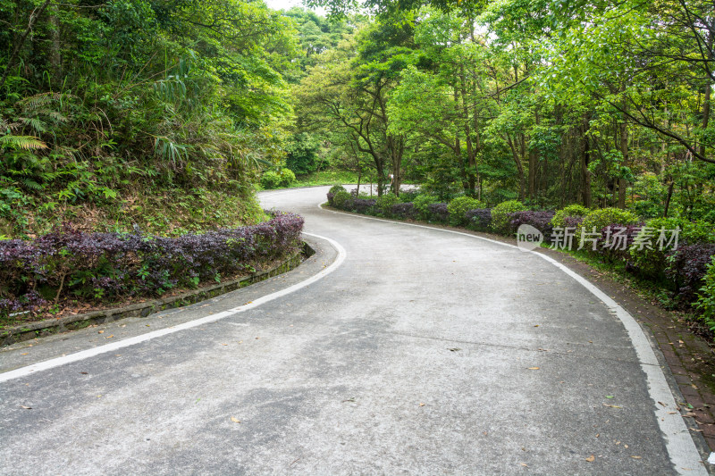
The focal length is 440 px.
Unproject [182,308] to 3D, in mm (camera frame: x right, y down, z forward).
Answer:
(-2116, 855, 5273)

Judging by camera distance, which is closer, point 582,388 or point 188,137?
point 582,388

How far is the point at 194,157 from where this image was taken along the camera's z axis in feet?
27.8

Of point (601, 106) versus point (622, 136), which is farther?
point (622, 136)

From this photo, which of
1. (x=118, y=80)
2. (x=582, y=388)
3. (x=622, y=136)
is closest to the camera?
(x=582, y=388)

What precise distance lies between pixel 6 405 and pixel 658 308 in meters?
6.80

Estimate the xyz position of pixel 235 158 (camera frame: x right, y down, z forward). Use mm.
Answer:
(-2644, -1724, 9438)

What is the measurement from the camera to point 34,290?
4.23m

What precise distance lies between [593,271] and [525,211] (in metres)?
5.12

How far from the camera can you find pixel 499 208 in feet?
45.0

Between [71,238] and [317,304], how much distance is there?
2.85m

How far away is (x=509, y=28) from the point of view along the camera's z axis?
11.6 meters

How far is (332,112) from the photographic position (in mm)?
22797

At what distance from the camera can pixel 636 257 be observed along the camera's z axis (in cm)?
679

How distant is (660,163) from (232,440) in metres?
17.3

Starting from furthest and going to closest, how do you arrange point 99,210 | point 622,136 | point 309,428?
point 622,136 > point 99,210 > point 309,428

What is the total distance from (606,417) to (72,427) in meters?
3.34

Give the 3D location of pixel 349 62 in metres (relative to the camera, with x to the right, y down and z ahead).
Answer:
(-0.40, -8.33, 20.61)

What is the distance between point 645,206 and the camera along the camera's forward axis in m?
12.4

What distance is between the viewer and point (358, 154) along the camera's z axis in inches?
1098

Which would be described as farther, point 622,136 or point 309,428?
point 622,136

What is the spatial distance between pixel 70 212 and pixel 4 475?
4.95 metres

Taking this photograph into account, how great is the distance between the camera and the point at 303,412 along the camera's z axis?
2.84m
